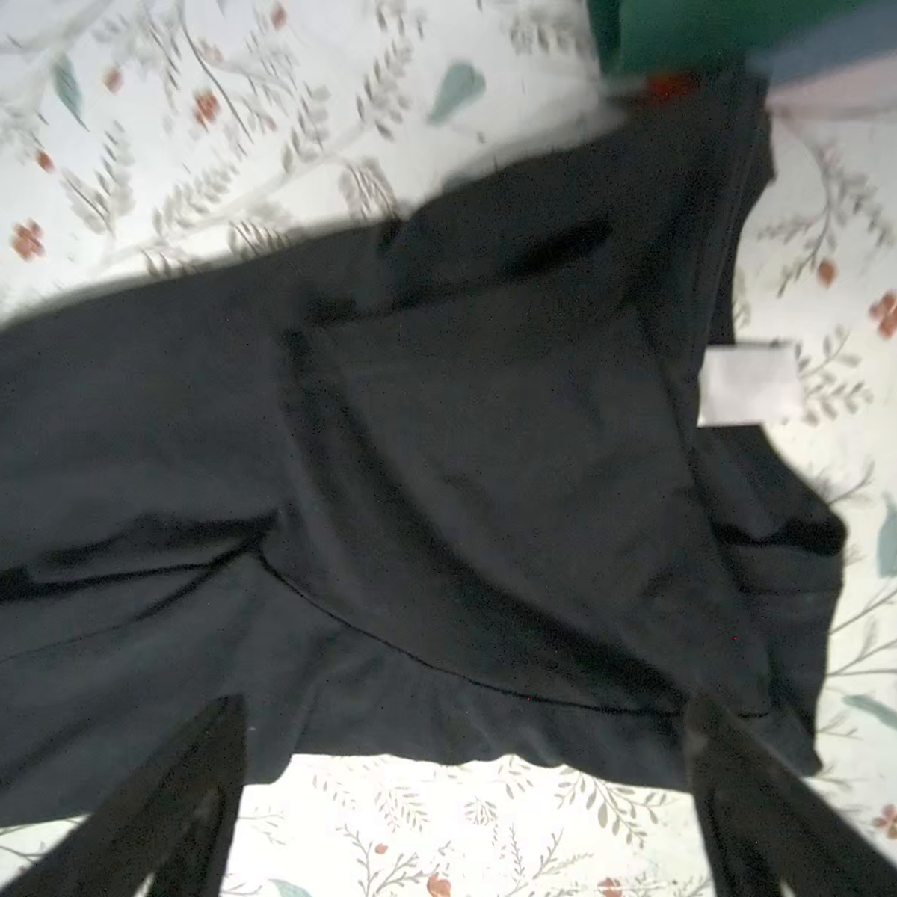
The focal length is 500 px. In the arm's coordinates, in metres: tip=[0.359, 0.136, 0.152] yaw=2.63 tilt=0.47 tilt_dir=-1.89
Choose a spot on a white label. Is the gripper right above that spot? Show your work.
White label: pixel (745, 383)
Spot straight below the gripper: (491, 558)
Error right in the image ≈ 0.112 m
Error up in the image ≈ 0.072 m
Image right, in the arm's axes = (cos(yaw), sin(yaw)) = (cos(2.63), sin(2.63)) = (-0.872, 0.490)
Image up, in the arm's axes = (-sin(yaw), cos(yaw)) = (-0.490, -0.872)
Move = error right × image right + error up × image up = 0.112 × (-0.872, 0.490) + 0.072 × (-0.490, -0.872) = (-0.133, -0.008) m
Target = tip + move = (0.359, 0.136) + (-0.133, -0.008) = (0.226, 0.128) m
Length of the move = √((-0.133)² + (-0.008)²) = 0.133 m
Lined up (within 0.02 m)? 0.133 ≥ 0.02, so no
